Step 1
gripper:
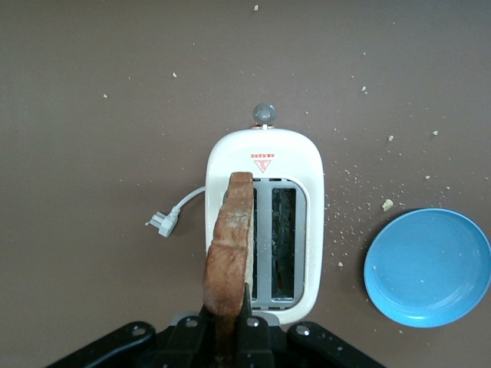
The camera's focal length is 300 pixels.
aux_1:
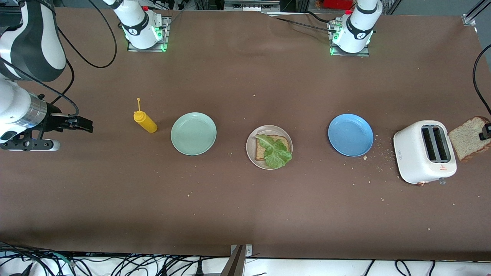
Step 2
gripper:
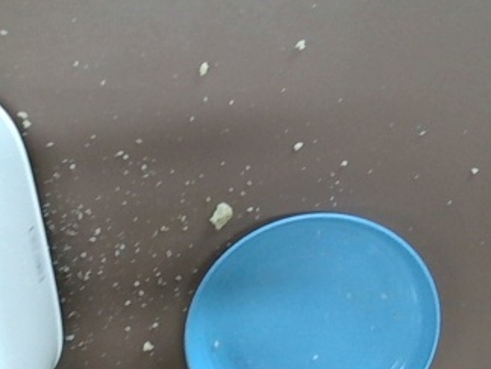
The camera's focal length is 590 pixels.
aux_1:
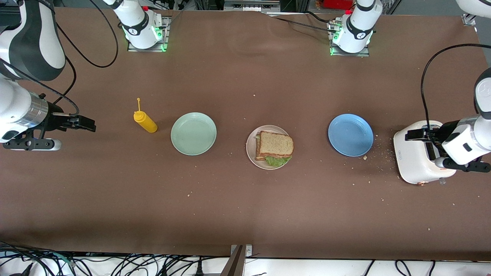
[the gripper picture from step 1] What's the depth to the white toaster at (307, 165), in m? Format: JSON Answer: {"result_m": 0.309}
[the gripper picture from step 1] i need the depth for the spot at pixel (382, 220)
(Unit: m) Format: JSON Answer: {"result_m": 0.477}
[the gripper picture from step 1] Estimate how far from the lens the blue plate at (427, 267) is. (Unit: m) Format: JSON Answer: {"result_m": 0.480}
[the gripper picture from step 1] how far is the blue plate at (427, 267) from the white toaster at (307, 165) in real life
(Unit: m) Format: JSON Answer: {"result_m": 0.325}
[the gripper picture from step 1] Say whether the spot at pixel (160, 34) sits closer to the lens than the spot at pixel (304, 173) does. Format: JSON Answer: {"result": false}
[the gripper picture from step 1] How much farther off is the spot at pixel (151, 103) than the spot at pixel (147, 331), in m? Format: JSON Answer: {"result_m": 0.350}
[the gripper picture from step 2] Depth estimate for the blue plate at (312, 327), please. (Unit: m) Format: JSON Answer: {"result_m": 0.466}
